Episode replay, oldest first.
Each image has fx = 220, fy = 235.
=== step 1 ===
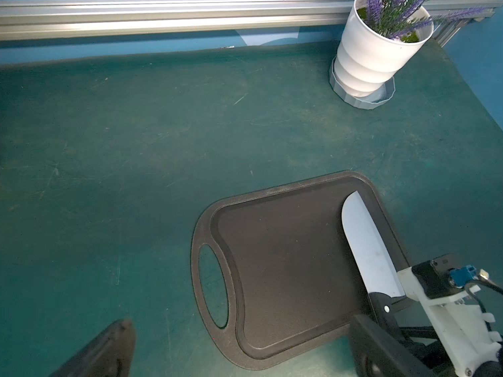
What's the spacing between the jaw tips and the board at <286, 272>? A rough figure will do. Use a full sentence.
The distance from the fingertips to the board at <286, 272> is 0.22 m.
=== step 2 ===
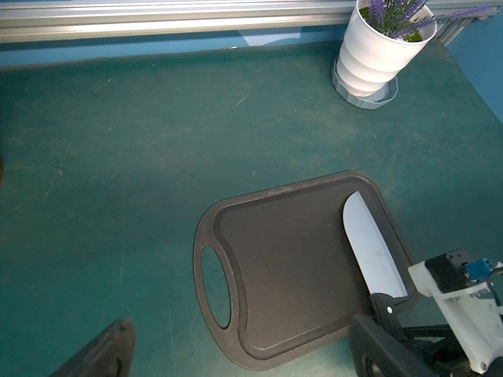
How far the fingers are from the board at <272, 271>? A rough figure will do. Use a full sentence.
The Euclidean distance from the gripper fingertips to the board at <272, 271> is 0.21 m.
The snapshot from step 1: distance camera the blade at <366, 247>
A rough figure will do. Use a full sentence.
The camera sees the blade at <366, 247> at a depth of 0.32 m.
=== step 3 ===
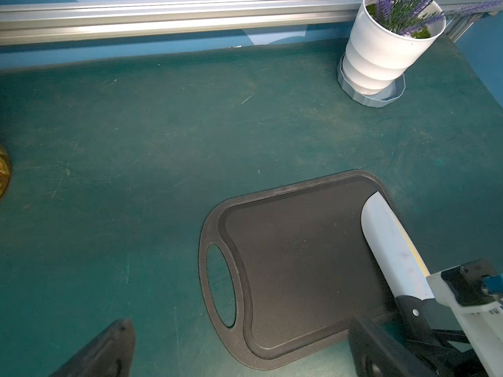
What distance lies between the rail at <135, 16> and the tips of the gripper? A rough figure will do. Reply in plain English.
Straight-line range from the fingertips to the rail at <135, 16>: 0.41 m.
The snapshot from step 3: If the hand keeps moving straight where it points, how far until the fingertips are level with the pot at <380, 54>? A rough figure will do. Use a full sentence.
The forward distance from the fingertips along the approach axis to the pot at <380, 54> is 0.33 m.
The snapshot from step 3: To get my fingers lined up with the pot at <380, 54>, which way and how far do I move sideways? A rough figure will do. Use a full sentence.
Relative to the jaws, the side-to-side position of the pot at <380, 54> is 0.21 m to the right.
